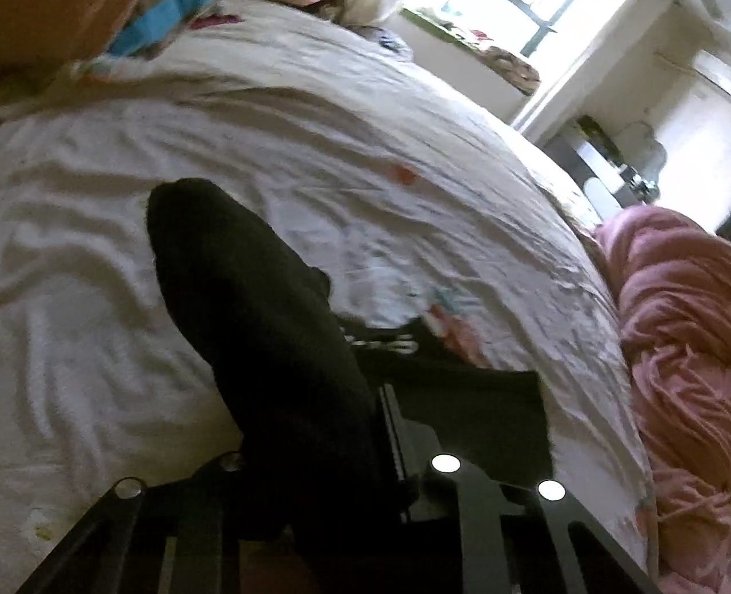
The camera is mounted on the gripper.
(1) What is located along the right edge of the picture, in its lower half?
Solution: A bunched pink fabric
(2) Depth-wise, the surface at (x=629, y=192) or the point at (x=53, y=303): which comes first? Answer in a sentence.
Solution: Comparing how far the surface at (x=629, y=192) and the point at (x=53, y=303) are from the camera, the nearer is the point at (x=53, y=303).
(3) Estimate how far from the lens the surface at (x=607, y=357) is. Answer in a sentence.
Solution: The camera is separated from the surface at (x=607, y=357) by 56.0 centimetres.
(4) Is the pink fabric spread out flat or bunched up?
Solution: The pink fabric is bunched up in thick folds.
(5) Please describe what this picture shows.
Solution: The picture shows a dark, elongated object and a flat black item on a bed with a pale, wrinkled sheet, seen from above a dark gripper, with pink fabric to the right and a bright window in the background.
